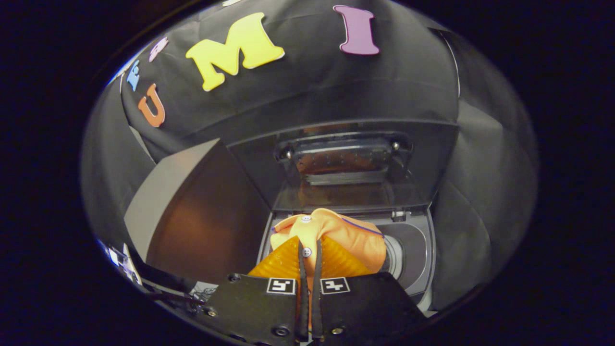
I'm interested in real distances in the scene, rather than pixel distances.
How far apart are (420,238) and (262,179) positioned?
345 mm

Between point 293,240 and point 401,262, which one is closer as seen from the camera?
point 293,240

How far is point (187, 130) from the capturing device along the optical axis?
543 mm

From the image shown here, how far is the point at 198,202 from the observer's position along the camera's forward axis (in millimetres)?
196

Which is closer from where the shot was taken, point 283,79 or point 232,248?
point 232,248

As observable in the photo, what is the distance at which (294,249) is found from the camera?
0.111m

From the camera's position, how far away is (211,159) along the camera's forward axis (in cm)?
23.8

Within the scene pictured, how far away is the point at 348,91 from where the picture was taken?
42.1 cm

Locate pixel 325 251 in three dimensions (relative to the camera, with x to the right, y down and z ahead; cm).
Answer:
(1.0, 6.9, 10.8)

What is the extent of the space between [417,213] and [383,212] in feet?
0.259

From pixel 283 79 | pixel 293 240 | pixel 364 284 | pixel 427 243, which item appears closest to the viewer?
pixel 364 284

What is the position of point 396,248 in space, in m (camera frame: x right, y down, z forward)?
(0.192, 0.191, 0.273)

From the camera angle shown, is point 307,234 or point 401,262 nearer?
point 307,234

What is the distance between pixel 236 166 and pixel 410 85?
22.60 inches

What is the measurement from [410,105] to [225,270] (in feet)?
2.352

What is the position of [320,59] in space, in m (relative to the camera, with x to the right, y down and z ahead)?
(0.025, -0.395, 0.334)

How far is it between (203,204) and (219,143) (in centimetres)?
13.7

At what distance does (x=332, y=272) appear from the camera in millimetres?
80

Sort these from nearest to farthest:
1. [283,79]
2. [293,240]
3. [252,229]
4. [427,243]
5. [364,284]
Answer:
[364,284]
[293,240]
[427,243]
[252,229]
[283,79]

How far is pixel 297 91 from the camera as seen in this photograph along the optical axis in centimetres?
43.1

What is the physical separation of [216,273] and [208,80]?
2.130 ft

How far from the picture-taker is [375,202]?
26.7cm

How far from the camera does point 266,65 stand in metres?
0.343
